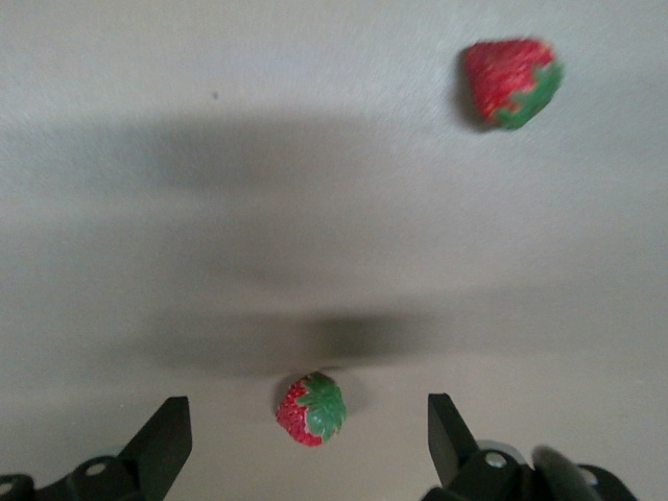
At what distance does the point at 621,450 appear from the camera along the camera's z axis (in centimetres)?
22.3

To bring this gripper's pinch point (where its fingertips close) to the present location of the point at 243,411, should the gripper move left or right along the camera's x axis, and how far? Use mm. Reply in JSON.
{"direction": "left", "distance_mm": 39}

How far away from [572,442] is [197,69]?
26.6cm

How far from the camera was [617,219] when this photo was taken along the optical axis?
0.18 metres

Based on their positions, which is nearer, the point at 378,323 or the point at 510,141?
the point at 510,141

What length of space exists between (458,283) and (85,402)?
206mm

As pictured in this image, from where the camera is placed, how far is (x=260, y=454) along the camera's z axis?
22.6 cm

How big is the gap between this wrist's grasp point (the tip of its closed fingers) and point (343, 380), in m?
0.05

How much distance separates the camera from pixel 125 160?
0.18 metres

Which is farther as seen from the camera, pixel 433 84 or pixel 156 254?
pixel 156 254

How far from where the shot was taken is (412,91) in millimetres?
167

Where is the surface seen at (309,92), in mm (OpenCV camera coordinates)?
(-11, -66, 167)

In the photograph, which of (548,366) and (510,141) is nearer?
(510,141)

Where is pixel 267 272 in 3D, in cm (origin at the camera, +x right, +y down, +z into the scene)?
(-3.3, 1.0, 19.1)

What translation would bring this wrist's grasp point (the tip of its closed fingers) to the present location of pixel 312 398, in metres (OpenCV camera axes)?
(-0.001, 0.011, 0.032)

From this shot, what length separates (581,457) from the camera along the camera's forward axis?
0.736 ft

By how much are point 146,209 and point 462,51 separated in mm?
152

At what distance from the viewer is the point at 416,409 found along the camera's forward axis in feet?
0.70

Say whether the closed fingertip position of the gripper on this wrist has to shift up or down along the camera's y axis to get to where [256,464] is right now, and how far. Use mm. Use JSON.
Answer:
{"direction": "down", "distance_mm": 61}

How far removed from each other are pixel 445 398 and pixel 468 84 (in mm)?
124

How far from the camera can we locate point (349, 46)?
0.532 feet

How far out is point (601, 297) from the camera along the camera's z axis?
0.637 ft

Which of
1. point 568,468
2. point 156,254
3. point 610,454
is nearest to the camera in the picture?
point 568,468

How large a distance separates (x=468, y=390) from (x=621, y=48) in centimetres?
16.9

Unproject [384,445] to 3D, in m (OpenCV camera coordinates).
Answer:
(0.027, 0.107, 0.223)

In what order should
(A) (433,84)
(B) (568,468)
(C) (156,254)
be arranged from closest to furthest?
(B) (568,468) → (A) (433,84) → (C) (156,254)

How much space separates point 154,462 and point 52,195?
131mm
